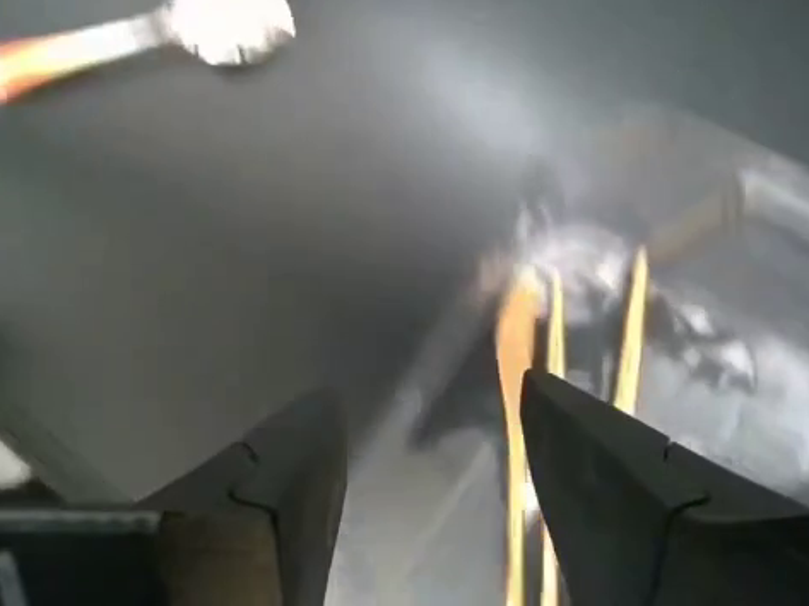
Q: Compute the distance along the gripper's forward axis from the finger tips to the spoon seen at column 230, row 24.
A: Still 20.8 cm.
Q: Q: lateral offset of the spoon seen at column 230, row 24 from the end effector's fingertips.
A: I'd say 8.8 cm to the left.
